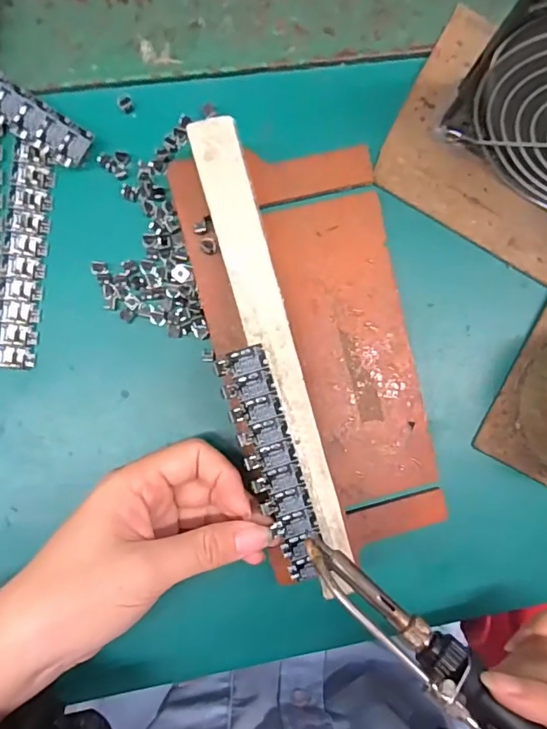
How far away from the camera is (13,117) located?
0.260m

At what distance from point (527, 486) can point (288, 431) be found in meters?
0.149

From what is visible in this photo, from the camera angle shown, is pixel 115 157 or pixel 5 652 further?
pixel 115 157

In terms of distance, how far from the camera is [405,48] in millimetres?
277

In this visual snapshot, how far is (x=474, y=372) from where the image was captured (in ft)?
0.894

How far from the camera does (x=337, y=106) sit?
0.911 ft

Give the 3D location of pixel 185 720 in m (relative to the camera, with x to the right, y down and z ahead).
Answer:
(-0.049, 0.197, 0.258)

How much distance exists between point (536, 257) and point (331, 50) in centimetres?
15.0

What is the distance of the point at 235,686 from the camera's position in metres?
0.285

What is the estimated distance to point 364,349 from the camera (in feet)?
0.866

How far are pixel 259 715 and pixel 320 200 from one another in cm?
28.4

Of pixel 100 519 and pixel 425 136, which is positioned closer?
pixel 100 519

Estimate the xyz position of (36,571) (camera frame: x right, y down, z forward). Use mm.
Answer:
(-94, 84, 201)

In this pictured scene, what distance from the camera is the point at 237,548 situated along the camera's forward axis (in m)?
0.218

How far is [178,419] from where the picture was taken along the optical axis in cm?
26.8

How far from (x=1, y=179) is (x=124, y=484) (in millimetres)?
161

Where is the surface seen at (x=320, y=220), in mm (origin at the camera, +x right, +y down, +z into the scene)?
(25, -71, 267)

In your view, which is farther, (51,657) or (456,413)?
(456,413)

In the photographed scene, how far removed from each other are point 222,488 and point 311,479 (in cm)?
4.1

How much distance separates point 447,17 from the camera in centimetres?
27.7

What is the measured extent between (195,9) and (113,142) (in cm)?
7.6
